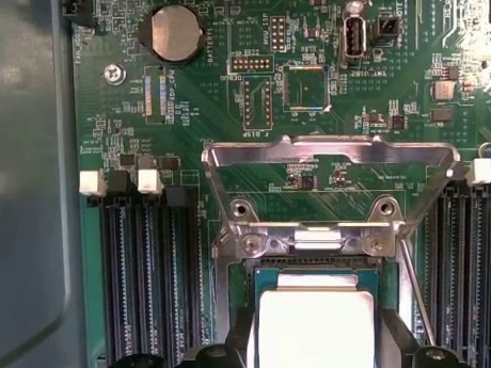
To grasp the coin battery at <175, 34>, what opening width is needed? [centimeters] 2.3 cm
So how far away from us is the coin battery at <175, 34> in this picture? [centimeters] 15.4 cm
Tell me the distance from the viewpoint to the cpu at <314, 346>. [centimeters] 14.4 cm
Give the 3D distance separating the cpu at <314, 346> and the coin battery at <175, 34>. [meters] 0.122 m
